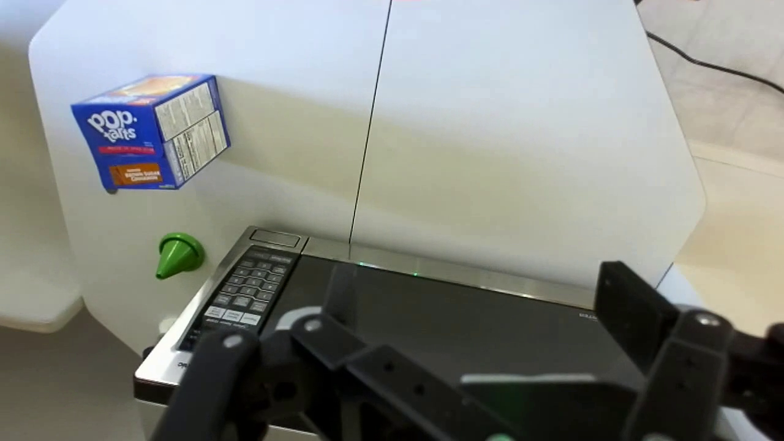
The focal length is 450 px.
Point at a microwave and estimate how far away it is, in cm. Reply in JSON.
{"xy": [257, 275], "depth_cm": 57.4}
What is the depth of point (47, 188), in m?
0.99
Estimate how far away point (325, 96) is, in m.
0.57
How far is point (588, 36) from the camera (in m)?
0.50
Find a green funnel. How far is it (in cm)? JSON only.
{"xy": [177, 254], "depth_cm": 71.6}
